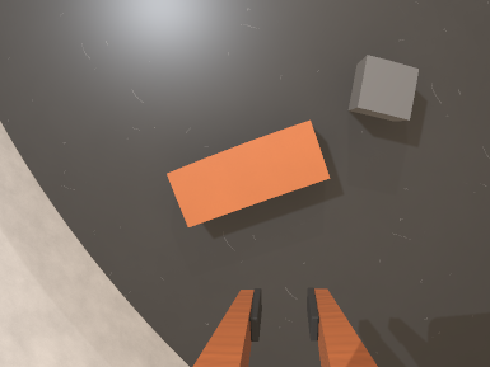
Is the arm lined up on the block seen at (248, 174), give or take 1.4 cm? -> No
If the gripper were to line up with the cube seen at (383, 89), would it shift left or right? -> Right
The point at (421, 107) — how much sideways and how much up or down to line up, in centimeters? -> Right by 10.1 cm, up by 7.5 cm
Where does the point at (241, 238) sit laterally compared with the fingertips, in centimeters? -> Left by 3.2 cm
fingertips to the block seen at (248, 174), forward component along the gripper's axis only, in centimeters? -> Approximately 11.3 cm
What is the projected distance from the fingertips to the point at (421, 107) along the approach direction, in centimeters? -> Approximately 14.0 cm
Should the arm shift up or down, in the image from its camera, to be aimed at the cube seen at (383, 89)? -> Up
